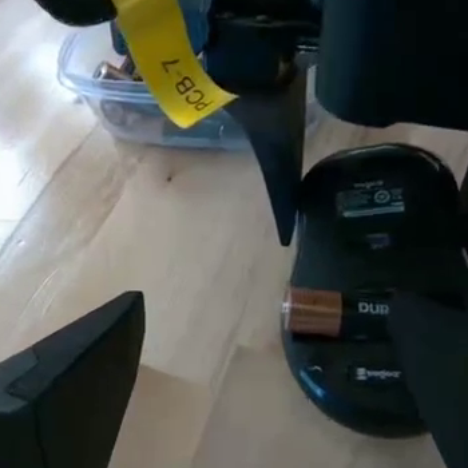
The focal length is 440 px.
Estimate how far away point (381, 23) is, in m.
0.062
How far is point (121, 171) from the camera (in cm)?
23.6
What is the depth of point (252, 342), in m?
0.172
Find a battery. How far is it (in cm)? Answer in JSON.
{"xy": [340, 316], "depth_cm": 13.1}
